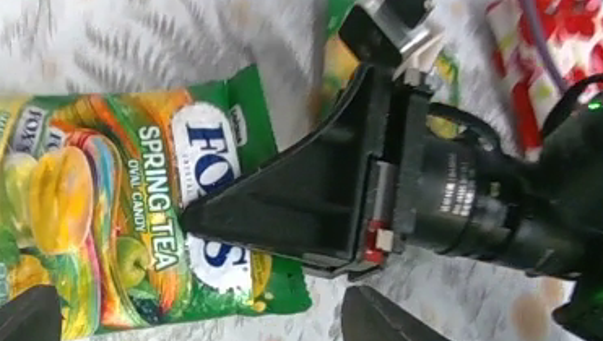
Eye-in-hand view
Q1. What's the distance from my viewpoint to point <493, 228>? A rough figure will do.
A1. 35 cm

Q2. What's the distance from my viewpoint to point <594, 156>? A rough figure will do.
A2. 30 cm

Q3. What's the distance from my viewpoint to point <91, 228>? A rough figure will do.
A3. 31 cm

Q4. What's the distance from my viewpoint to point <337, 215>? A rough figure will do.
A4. 33 cm

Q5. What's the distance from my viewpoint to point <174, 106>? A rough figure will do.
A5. 35 cm

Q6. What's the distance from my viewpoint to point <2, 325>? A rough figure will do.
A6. 11 cm

